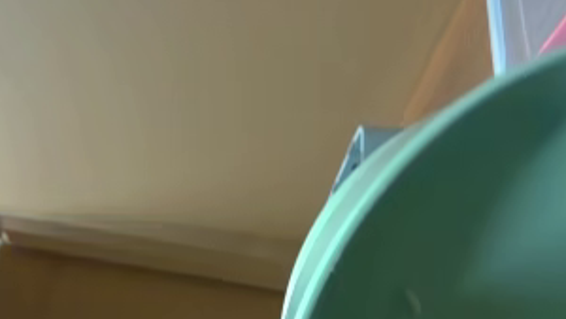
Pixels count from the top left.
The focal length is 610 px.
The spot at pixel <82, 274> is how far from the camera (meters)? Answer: 1.173m
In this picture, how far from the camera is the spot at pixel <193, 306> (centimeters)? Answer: 119.0cm
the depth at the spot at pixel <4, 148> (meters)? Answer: 1.055m
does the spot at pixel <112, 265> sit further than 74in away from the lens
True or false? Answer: False
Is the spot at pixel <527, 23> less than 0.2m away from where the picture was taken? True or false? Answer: False
